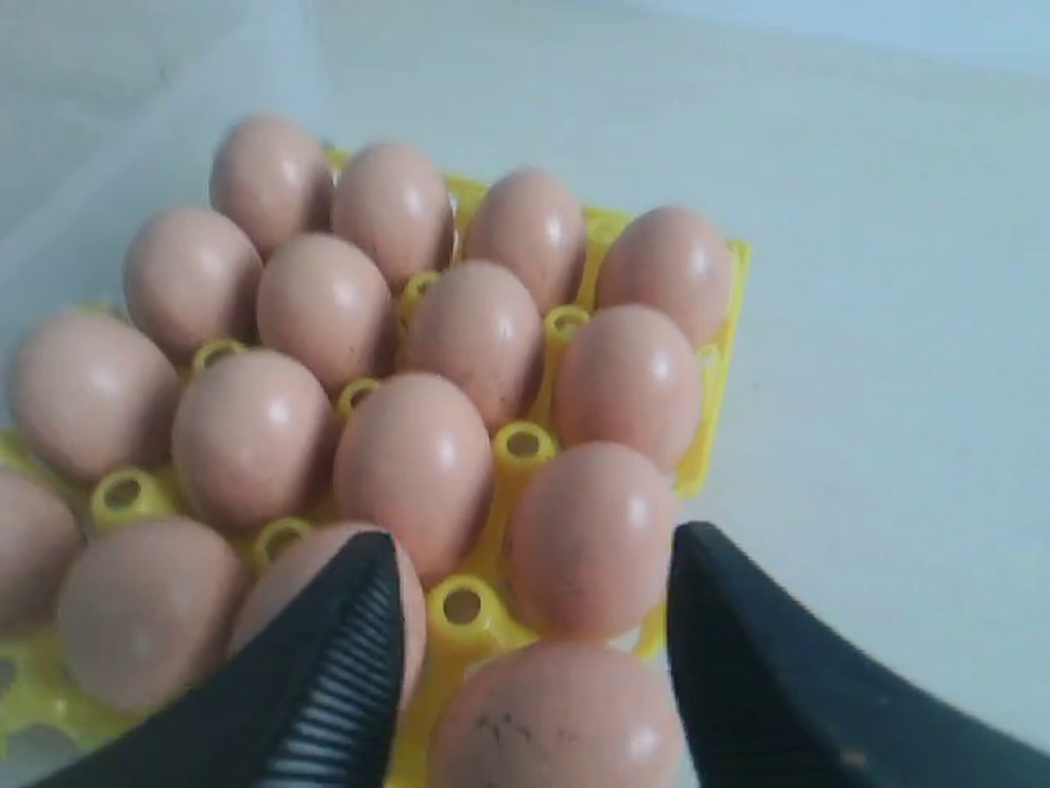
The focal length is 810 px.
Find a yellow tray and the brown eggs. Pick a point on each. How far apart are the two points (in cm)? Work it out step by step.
Yellow tray: at (463, 606), depth ≈ 19.7 cm
Brown eggs: at (419, 460), depth ≈ 19.3 cm
Gap in the image plane ≈ 3.7 cm
Depth gap = 19.7 - 19.3 = 0.4 cm
Total distance = √(gap in the image plane² + depth gap²) = √(3.7² + 0.4²) = 3.7 cm
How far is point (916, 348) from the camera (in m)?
0.314
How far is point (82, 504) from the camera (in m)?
0.219
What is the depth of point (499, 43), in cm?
45.8
